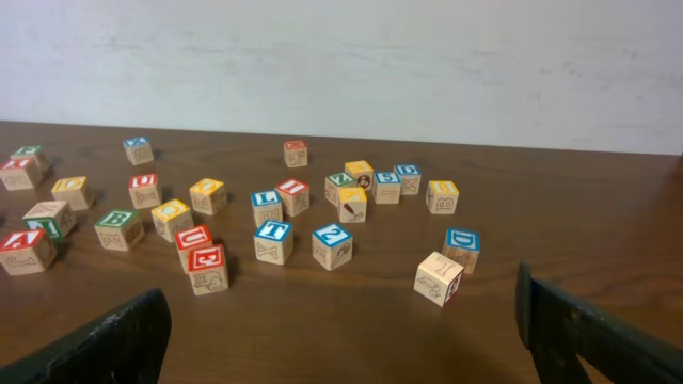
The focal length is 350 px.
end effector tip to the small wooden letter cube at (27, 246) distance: 35.8 cm
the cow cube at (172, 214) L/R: Left
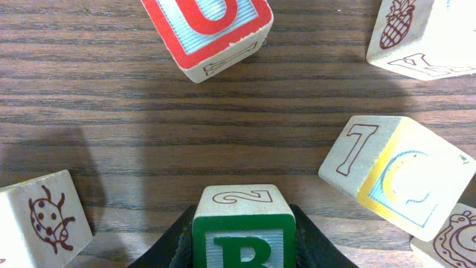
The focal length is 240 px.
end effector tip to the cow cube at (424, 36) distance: 8.7 cm
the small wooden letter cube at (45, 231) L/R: Left
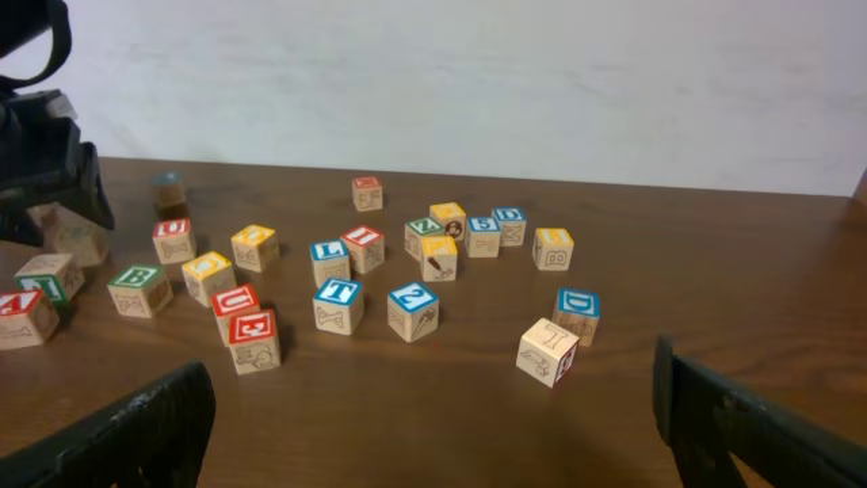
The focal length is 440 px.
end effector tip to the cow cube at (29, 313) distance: 35.7 cm
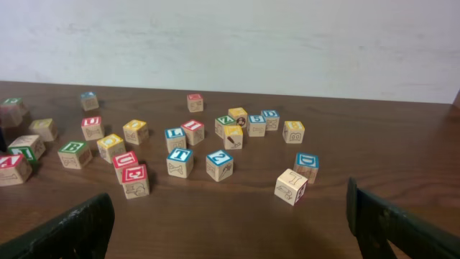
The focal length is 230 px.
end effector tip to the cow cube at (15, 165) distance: 35.7 cm
